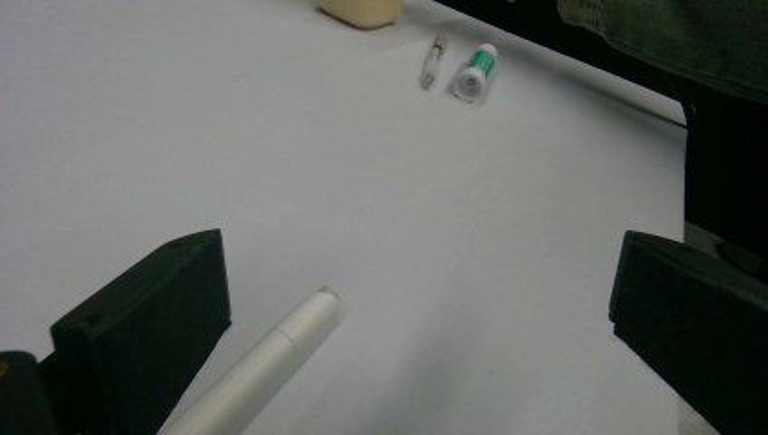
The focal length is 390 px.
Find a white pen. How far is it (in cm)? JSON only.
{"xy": [221, 412], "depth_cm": 12.7}
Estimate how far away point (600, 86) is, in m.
0.471
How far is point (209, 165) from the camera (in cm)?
21.1
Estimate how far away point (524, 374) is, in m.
0.162
